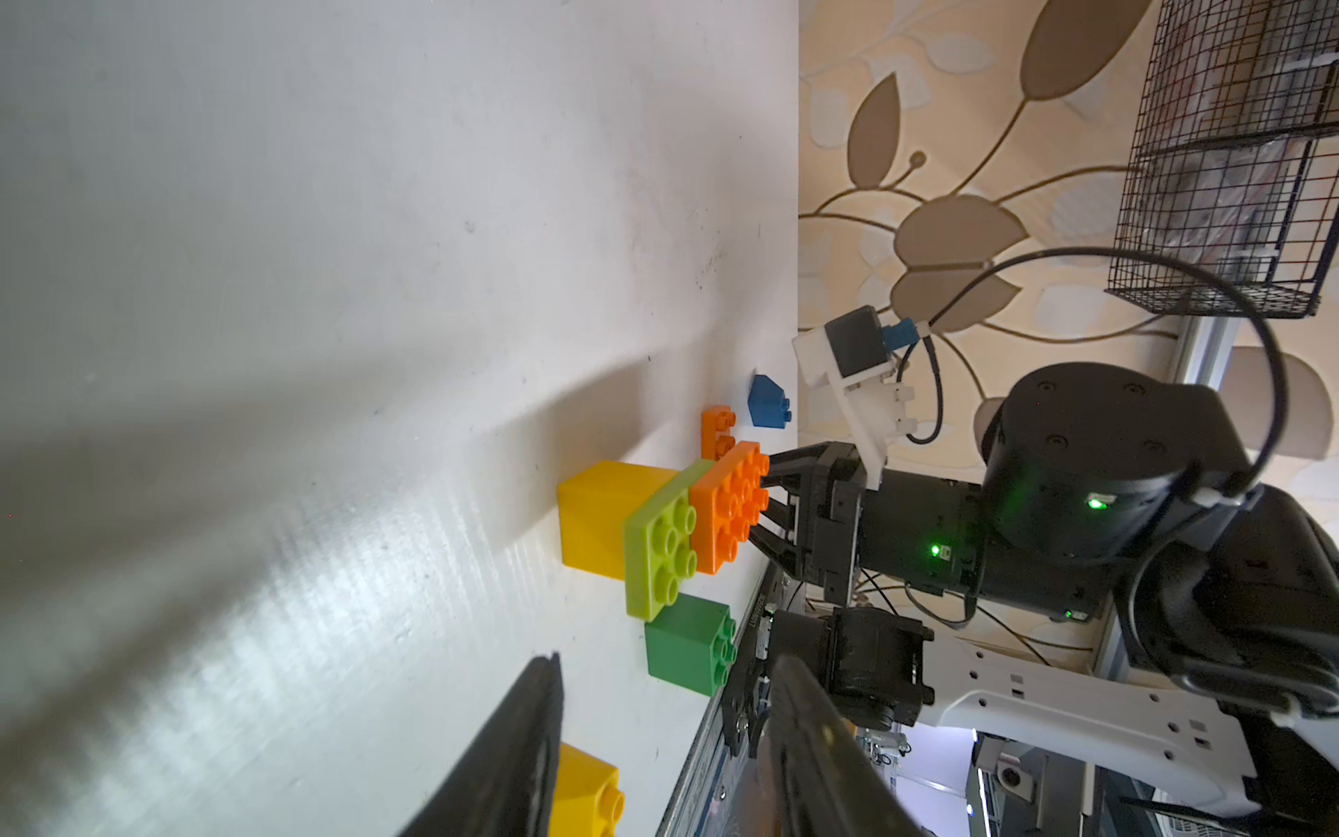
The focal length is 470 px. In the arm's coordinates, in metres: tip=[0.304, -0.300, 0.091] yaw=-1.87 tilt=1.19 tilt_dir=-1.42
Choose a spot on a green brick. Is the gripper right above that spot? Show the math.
Green brick: at (690, 635)
Where the gripper would land: (416, 613)
Gap right in the image ~ 0.138 m
Gap up in the image ~ -0.063 m
Image right, in the arm's axes = (cos(yaw), sin(yaw)) = (cos(-1.87), sin(-1.87)) = (-0.295, -0.956)
Image up, in the arm's axes = (-sin(yaw), cos(yaw)) = (0.956, -0.295)
Move = gap right * image right + gap up * image up = 0.138 * (-0.295, -0.956) + (-0.063) * (0.956, -0.295) = (-0.101, -0.113) m
Target = tip + move = (0.304, -0.300) + (-0.101, -0.113) = (0.203, -0.413) m
Length of the move = sqrt((-0.101)**2 + (-0.113)**2) = 0.152 m
Lined up (within 0.02 m)? 0.152 >= 0.02, so no
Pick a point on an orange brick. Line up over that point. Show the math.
Orange brick: at (727, 498)
Where the gripper would land: (416, 613)
Gap right in the image ~ 0.078 m
Gap up in the image ~ 0.019 m
Image right, in the arm's axes = (cos(yaw), sin(yaw)) = (cos(-1.87), sin(-1.87)) = (-0.295, -0.956)
Image up, in the arm's axes = (-sin(yaw), cos(yaw)) = (0.956, -0.295)
Move = gap right * image right + gap up * image up = 0.078 * (-0.295, -0.956) + 0.019 * (0.956, -0.295) = (-0.005, -0.080) m
Target = tip + move = (0.304, -0.300) + (-0.005, -0.080) = (0.299, -0.380) m
Length of the move = sqrt((-0.005)**2 + (-0.080)**2) = 0.080 m
Lined up before the move (within 0.02 m)? 0.080 >= 0.02, so no
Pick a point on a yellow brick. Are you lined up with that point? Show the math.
Yellow brick: at (611, 489)
Where the gripper would land: (416, 613)
Gap right in the image ~ 0.062 m
Gap up in the image ~ 0.021 m
Image right, in the arm's axes = (cos(yaw), sin(yaw)) = (cos(-1.87), sin(-1.87)) = (-0.295, -0.956)
Image up, in the arm's axes = (-sin(yaw), cos(yaw)) = (0.956, -0.295)
Move = gap right * image right + gap up * image up = 0.062 * (-0.295, -0.956) + 0.021 * (0.956, -0.295) = (0.002, -0.065) m
Target = tip + move = (0.304, -0.300) + (0.002, -0.065) = (0.306, -0.365) m
Length of the move = sqrt(0.002**2 + (-0.065)**2) = 0.065 m
Lined up (within 0.02 m)? 0.065 >= 0.02, so no
